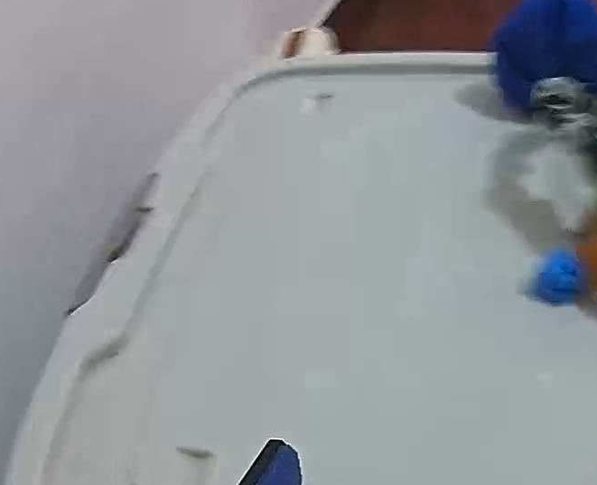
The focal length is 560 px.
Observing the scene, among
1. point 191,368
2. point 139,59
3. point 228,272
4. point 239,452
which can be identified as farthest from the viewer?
point 139,59

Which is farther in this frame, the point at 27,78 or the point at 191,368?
the point at 27,78

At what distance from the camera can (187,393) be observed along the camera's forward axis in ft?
0.85

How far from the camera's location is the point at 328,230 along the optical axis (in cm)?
31.9

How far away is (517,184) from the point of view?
0.32 meters

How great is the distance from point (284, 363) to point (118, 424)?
0.291 ft

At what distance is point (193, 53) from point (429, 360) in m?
0.63

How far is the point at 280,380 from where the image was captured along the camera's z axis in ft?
0.83

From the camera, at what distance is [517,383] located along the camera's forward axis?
224mm

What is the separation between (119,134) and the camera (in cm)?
60.4

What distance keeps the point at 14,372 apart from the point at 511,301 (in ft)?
1.39

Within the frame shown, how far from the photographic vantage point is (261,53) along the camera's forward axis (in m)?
0.96

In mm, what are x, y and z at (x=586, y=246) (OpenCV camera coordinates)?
(140, 0, 247)

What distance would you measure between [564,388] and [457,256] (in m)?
0.09

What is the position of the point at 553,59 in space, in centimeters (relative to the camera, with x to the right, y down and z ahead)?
(15.8, -12.5, 32.4)

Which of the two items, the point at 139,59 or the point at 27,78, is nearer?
the point at 27,78

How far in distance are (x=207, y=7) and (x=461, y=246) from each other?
0.62 meters

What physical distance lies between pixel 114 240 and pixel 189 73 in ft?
1.50

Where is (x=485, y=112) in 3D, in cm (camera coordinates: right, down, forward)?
(13.0, -9.6, 37.8)

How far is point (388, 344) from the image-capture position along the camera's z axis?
0.835ft

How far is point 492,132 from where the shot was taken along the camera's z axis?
1.178 ft

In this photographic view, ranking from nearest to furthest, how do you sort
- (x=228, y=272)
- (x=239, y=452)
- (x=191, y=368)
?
(x=239, y=452)
(x=191, y=368)
(x=228, y=272)
